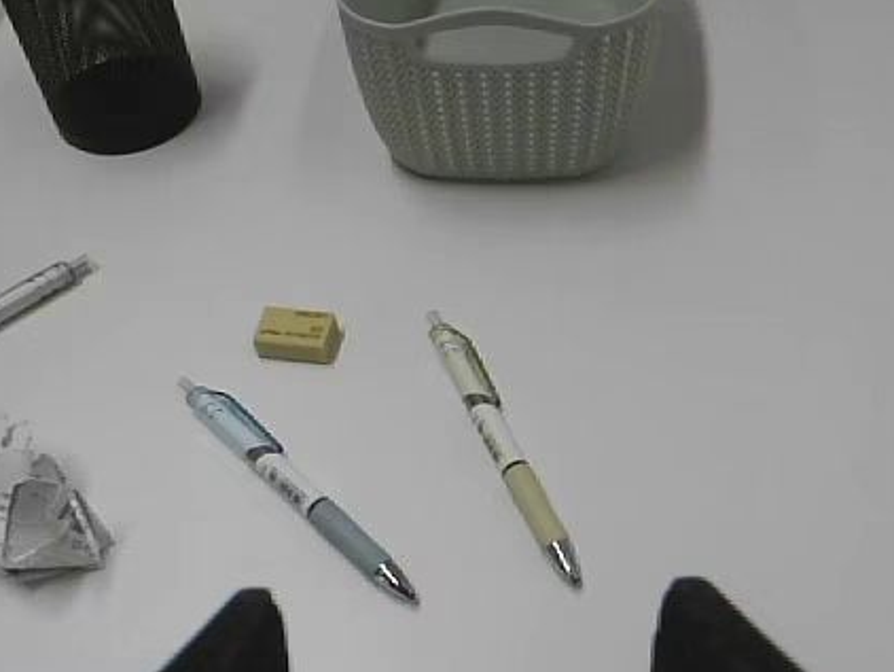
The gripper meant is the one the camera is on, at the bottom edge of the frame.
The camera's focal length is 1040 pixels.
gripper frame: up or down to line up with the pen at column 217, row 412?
down
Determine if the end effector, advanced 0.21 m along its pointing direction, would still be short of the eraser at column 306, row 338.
yes
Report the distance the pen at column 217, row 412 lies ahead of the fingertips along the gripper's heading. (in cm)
29.4
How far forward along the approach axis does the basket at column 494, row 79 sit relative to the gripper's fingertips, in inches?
14.9
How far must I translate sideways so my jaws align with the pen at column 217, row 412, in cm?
left: 9.9
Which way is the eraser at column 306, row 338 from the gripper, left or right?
left
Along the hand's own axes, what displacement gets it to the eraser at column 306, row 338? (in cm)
left: 6.5, down: 6.6 and forward: 32.4
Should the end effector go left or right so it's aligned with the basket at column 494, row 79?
right
